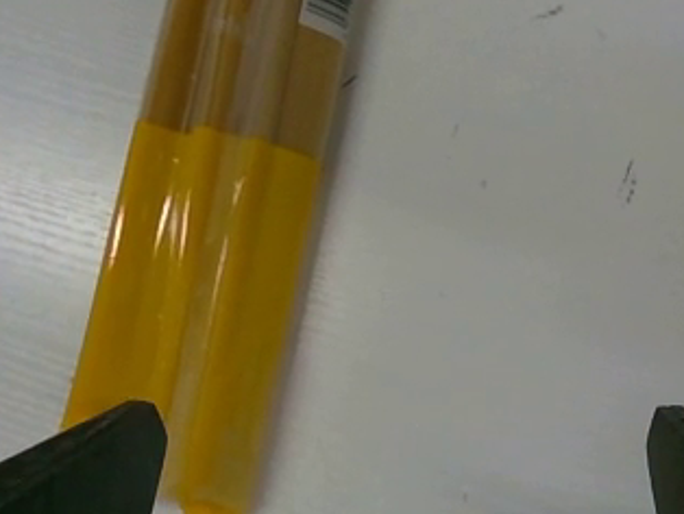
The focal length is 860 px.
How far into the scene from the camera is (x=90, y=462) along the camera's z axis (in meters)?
0.123

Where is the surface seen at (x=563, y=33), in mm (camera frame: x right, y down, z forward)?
(89, -89, 340)

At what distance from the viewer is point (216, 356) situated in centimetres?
30.0

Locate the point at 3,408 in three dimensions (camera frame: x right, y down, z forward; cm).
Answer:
(-13.3, 6.0, 34.9)

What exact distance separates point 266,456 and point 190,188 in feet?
0.350

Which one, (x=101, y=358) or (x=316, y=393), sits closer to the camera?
(x=101, y=358)

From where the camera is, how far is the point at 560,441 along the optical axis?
32.1 cm

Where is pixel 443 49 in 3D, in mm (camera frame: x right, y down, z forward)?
(41, -83, 345)

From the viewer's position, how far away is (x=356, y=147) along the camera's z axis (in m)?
0.344

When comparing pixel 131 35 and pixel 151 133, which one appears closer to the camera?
pixel 151 133

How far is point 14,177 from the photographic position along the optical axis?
14.16 inches

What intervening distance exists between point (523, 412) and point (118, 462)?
218 mm

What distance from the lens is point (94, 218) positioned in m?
0.354

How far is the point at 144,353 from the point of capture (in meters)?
0.306

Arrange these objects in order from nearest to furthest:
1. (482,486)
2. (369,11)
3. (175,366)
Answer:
(175,366)
(482,486)
(369,11)

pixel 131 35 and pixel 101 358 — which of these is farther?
pixel 131 35

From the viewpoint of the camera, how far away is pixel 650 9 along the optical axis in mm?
337

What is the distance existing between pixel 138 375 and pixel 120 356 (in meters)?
0.011

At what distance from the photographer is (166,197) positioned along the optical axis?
31.8 cm

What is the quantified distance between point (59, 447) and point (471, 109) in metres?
0.251

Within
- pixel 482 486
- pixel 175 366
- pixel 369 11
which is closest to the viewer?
pixel 175 366

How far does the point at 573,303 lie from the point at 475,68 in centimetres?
10.1

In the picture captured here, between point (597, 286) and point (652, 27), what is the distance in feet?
0.350
